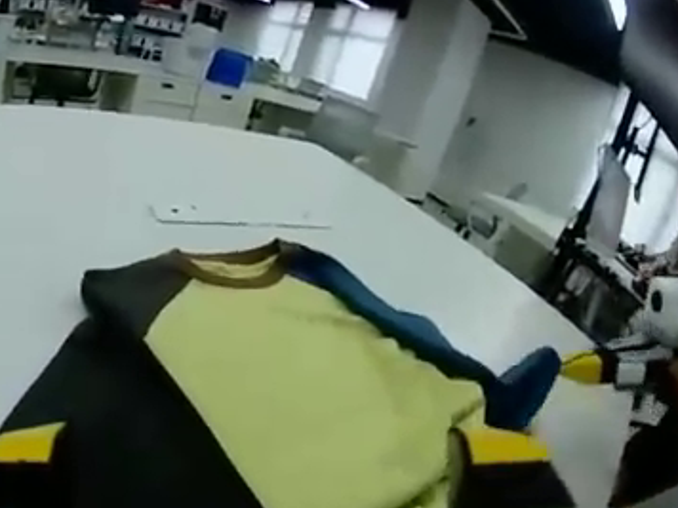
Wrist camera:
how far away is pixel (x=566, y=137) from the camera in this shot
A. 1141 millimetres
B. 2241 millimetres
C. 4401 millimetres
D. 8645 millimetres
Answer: C
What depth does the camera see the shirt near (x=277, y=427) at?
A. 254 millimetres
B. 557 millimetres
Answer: A
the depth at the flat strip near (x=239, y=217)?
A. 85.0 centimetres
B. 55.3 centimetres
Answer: B
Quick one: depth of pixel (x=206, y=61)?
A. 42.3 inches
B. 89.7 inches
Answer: B
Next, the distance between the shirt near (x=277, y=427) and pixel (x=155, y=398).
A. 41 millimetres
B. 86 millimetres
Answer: B
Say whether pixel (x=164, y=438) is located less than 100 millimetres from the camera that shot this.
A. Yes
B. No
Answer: B
